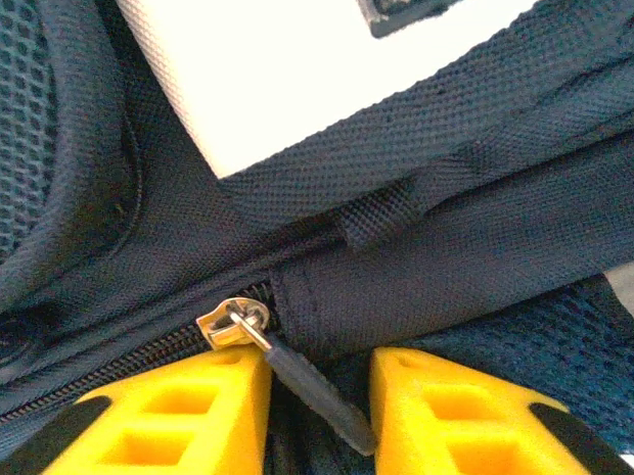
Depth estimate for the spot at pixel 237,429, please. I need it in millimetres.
61 millimeters.
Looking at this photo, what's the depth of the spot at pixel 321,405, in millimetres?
76 millimeters.
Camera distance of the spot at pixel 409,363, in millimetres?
79 millimeters.
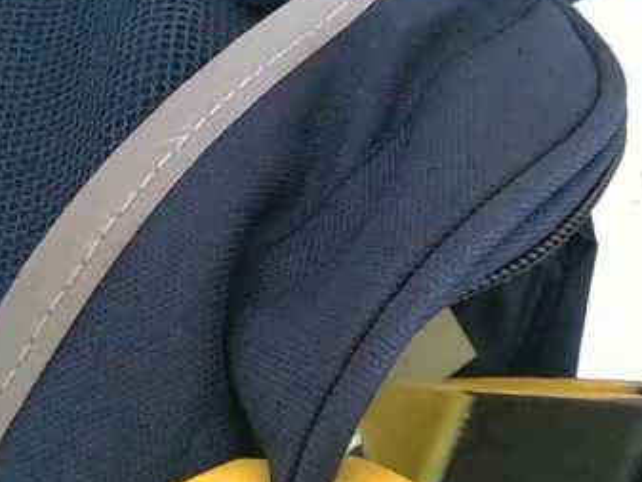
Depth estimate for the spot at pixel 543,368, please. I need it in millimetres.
236 millimeters.
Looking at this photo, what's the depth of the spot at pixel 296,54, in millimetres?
109 millimeters.
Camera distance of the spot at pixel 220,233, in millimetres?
104 millimeters.
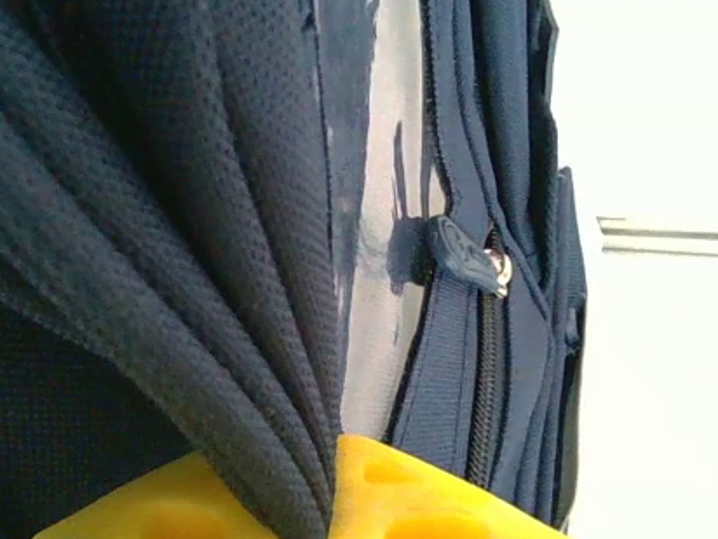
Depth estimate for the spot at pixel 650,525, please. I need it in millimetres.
640 millimeters.
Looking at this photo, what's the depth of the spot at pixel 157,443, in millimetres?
91 millimeters.
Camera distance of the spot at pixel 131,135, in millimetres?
60 millimeters.
